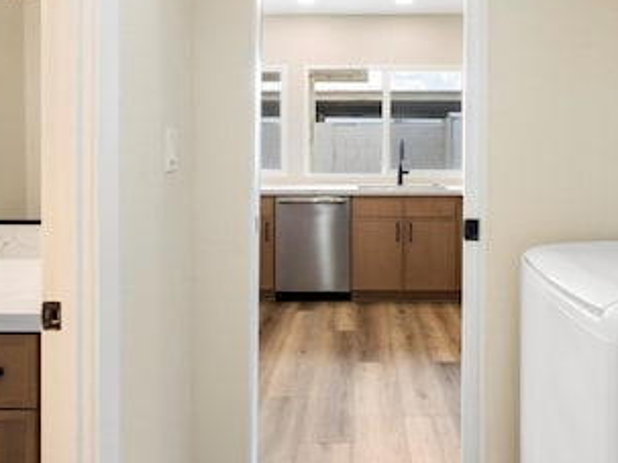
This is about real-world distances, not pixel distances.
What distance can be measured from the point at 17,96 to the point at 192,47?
64 cm

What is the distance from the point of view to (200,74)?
2007 millimetres

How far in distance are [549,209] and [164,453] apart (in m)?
1.37

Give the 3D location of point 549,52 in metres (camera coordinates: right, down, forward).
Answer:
(0.78, -0.58, 1.90)

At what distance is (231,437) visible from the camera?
2.15m

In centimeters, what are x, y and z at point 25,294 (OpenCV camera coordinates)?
(-70, 15, 166)

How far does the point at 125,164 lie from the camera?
1.46m

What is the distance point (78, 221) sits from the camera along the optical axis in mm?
1336

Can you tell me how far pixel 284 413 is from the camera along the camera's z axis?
10.4ft

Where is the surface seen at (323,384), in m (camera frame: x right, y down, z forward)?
(0.09, 0.81, 3.51)

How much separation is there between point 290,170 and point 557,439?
4343mm

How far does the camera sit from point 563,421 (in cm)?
148

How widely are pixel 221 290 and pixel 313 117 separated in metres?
3.76

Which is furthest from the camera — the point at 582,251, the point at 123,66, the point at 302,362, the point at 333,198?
the point at 333,198

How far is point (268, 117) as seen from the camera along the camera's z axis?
18.6ft

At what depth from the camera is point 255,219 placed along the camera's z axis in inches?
82.7

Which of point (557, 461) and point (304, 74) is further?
point (304, 74)

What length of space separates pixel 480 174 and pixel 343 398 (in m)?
1.73

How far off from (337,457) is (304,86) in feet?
11.9

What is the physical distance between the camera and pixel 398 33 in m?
5.41

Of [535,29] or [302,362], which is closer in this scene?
[535,29]

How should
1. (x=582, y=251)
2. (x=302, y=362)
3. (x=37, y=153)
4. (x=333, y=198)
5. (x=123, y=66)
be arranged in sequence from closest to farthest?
(x=123, y=66)
(x=582, y=251)
(x=37, y=153)
(x=302, y=362)
(x=333, y=198)
